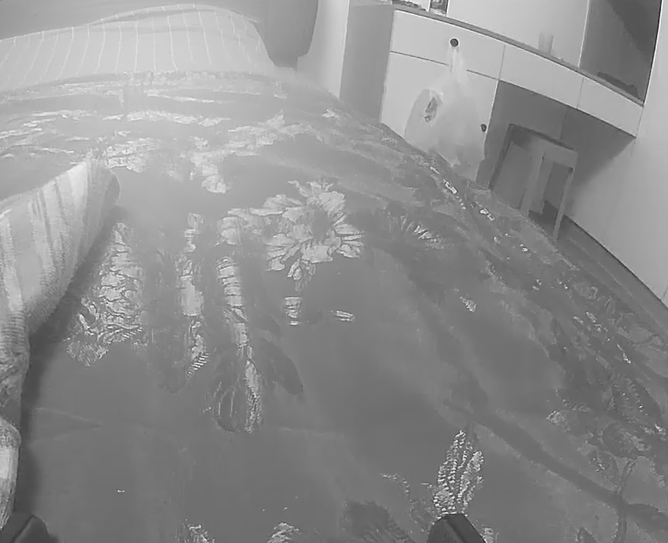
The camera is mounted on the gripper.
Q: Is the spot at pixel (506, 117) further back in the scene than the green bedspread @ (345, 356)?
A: Yes
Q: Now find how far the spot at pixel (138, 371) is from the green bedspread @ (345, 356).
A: 2.9 in
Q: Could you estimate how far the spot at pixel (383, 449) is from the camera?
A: 5.3 in
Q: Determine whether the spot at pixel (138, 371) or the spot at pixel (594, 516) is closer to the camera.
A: The spot at pixel (594, 516)
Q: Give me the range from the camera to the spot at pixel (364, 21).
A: 62.2 in
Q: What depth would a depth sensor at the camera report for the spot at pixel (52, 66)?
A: 40.1 in
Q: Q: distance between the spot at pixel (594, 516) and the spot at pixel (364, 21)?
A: 69.6 in
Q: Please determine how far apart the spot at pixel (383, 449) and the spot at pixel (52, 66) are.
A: 51.0 in
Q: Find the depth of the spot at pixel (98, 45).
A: 45.1 in
